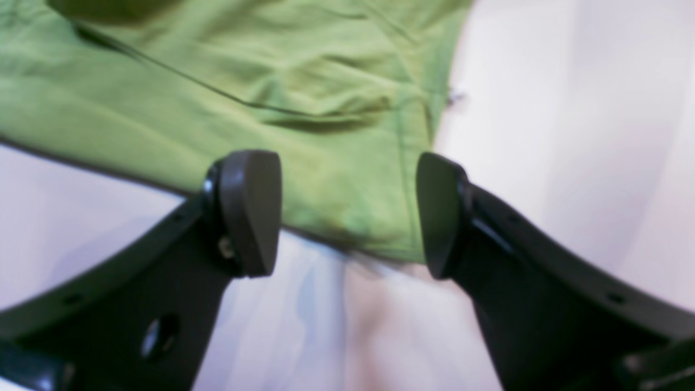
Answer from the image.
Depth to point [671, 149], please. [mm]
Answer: 204 mm.
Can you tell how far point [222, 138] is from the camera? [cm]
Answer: 16.3 cm.
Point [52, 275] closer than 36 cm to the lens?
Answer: Yes.
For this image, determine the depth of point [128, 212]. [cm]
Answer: 16.0 cm.
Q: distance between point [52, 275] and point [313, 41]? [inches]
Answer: 7.5 in.
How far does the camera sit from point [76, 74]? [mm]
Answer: 158 mm.
